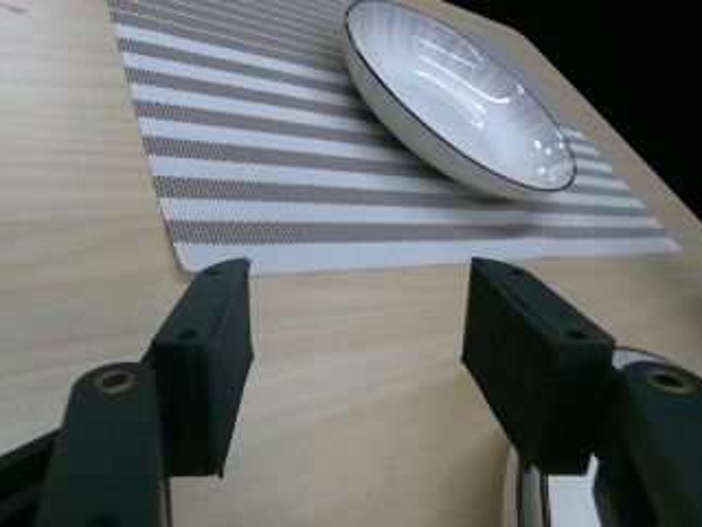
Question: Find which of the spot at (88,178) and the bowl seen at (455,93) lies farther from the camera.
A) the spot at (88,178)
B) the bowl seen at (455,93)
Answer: B

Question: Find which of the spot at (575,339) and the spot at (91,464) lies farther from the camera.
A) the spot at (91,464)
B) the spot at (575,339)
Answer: B

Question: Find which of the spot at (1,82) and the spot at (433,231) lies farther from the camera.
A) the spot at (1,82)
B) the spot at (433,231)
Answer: B

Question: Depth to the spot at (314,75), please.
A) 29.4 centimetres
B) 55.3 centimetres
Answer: A

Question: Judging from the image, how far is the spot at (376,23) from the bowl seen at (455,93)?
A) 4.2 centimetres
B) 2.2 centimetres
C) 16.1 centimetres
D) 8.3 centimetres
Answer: D

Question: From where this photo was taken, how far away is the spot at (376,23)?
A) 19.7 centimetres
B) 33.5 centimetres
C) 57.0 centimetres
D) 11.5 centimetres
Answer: B

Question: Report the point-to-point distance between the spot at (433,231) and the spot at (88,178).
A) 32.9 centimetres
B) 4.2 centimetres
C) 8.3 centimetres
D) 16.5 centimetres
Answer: D

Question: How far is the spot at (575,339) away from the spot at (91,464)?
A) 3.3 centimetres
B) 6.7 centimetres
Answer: B

